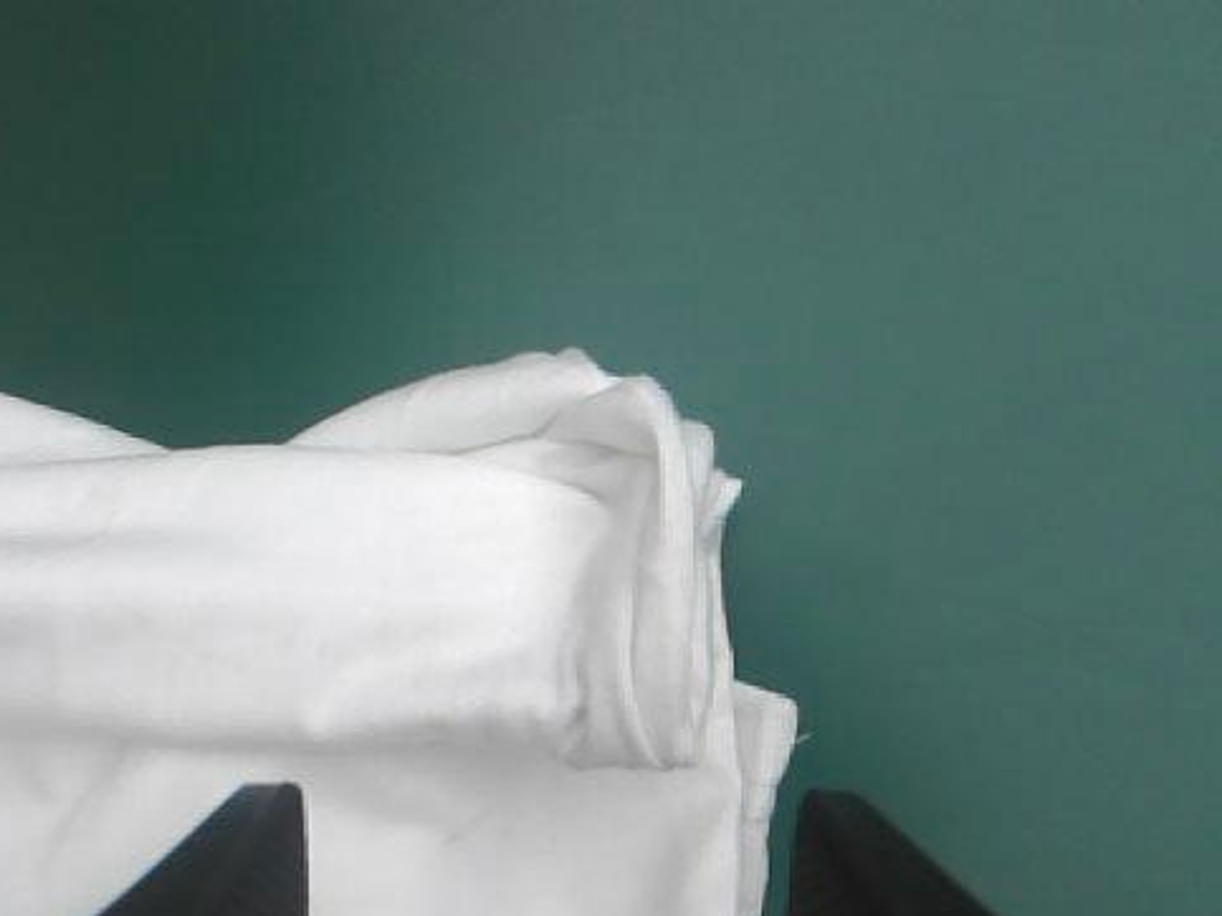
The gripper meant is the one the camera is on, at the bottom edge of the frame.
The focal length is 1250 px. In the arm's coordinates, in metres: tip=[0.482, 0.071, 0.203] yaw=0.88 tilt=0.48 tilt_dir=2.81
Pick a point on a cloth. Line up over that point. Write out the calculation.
Cloth: pixel (26, 631)
Going straight down, the gripper lands at: (645, 770)
Offset right in the image: about -0.108 m
Offset up in the image: about 0.024 m
Image right, in the arm's axes = (cos(yaw), sin(yaw)) = (cos(0.88), sin(0.88)) = (0.637, 0.771)
Image up, in the arm's axes = (-sin(yaw), cos(yaw)) = (-0.771, 0.637)
Move = offset right * image right + offset up * image up = -0.108 * (0.637, 0.771) + 0.024 * (-0.771, 0.637) = (-0.087, -0.068) m
Goal = tip + move = (0.482, 0.071) + (-0.087, -0.068) = (0.395, 0.003) m
Distance to move = sqrt((-0.087)^2 + (-0.068)^2) = 0.110 m
Lined up to begin with (within 0.02 m)? 0.110 >= 0.02, so no
